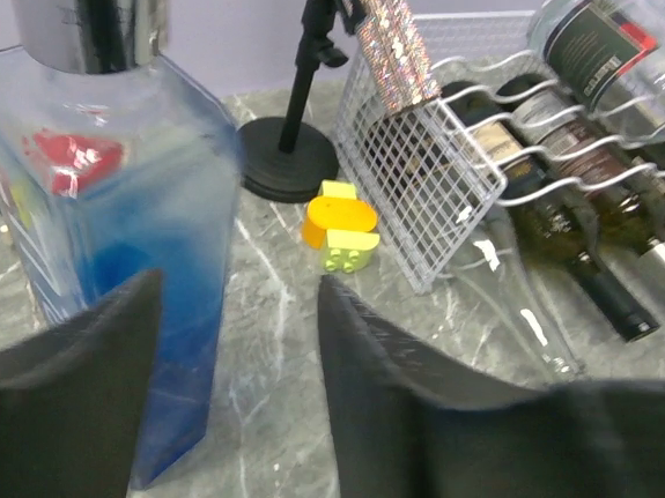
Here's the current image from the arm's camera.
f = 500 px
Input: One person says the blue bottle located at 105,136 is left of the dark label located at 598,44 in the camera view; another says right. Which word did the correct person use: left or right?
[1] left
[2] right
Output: [1]
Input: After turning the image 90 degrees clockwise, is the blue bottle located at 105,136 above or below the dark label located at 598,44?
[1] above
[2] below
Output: [1]
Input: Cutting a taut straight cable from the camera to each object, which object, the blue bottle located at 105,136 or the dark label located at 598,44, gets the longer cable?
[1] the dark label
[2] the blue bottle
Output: [1]
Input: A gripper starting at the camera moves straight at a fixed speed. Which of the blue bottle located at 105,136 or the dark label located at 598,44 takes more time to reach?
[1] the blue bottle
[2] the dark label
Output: [2]
